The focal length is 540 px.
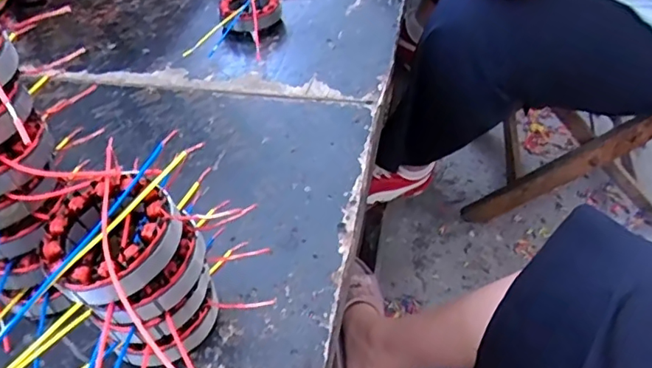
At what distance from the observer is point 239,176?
0.558m

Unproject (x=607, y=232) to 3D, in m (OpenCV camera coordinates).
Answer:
(0.258, 0.044, 0.500)

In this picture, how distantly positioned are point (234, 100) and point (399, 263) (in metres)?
0.600

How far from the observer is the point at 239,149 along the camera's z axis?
0.583 meters

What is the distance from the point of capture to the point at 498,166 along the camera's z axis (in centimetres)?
123.8

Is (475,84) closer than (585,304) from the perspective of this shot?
No

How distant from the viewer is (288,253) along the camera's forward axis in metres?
0.480

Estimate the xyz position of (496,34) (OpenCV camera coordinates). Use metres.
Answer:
(0.227, -0.199, 0.723)

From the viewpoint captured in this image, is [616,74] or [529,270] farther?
[616,74]

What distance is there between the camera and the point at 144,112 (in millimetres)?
639

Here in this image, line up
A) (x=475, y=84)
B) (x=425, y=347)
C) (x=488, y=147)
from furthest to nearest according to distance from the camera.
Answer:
(x=488, y=147)
(x=475, y=84)
(x=425, y=347)

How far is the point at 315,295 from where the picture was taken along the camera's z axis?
0.446 meters

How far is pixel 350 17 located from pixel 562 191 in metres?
0.680

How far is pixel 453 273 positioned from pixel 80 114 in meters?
0.751

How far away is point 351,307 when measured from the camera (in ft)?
2.580

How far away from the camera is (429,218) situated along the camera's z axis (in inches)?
46.72

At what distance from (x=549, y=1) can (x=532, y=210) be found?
22.47 inches

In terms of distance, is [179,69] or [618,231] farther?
[179,69]

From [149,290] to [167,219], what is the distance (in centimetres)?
4.9

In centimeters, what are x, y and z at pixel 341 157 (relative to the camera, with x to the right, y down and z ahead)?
(1.5, -2.8, 55.7)

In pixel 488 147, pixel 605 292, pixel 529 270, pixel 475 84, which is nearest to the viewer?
pixel 605 292

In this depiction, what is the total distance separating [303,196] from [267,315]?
131 millimetres

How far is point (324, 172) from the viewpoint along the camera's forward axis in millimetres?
541
